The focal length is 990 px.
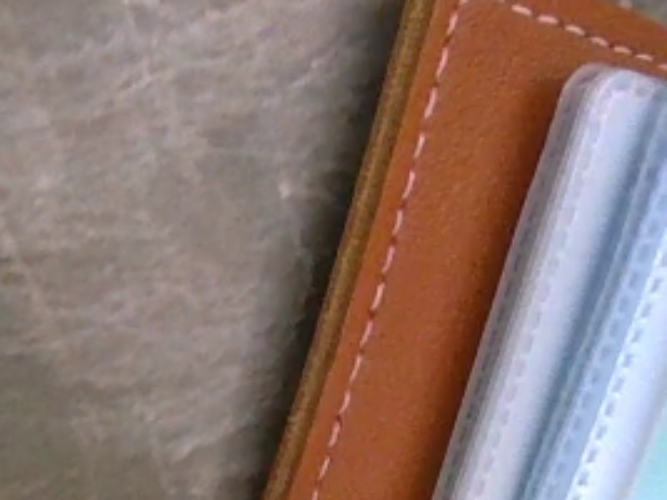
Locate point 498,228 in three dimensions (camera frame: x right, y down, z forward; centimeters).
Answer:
(1.3, -0.1, 8.3)

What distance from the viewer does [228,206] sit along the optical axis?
7.5 centimetres

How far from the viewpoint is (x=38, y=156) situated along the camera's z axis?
0.066m

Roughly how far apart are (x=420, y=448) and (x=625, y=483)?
18 millimetres

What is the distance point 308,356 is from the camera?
82 millimetres

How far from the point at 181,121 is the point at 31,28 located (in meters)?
0.012

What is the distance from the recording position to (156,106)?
70mm

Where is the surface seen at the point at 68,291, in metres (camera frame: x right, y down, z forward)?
(-0.019, 0.003, 0.069)

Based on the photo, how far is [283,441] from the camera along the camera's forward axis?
8.1 centimetres

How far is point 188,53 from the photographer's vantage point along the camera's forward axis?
70 mm

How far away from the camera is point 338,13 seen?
0.076m

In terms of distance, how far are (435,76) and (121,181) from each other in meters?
0.025

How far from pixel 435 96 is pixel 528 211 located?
0.042 feet

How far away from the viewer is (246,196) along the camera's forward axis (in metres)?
0.076

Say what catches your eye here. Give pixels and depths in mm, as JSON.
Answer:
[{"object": "brown card holder", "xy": [370, 363], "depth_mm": 80}]
